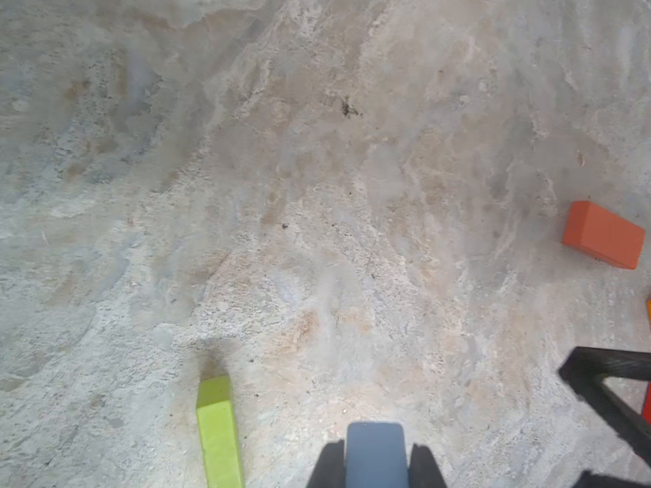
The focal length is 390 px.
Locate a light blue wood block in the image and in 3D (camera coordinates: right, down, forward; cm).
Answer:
(377, 484), at (1.1, 4.5, 7.6)

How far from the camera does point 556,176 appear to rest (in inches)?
10.06

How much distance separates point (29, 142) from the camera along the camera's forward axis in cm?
18.6

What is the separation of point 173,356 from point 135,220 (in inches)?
2.57

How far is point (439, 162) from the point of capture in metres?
0.233

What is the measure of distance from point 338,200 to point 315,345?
78mm

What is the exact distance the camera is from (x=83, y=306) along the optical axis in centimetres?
19.5

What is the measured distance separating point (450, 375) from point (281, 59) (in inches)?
8.03

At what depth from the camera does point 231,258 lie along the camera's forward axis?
0.684ft

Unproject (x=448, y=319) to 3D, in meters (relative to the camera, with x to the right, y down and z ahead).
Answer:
(0.080, 0.046, 0.242)

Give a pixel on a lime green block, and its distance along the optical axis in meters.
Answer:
(222, 461), 0.184 meters

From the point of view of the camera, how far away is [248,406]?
21.6cm

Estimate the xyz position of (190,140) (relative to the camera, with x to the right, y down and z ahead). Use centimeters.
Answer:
(-6.6, -4.8, 20.0)

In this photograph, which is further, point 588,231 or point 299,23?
point 588,231

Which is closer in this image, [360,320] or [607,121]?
[360,320]

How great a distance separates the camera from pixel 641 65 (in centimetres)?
26.7

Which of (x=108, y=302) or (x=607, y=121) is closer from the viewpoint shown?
(x=108, y=302)

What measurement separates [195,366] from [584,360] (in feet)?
0.603

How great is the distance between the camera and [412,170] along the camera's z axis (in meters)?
0.229
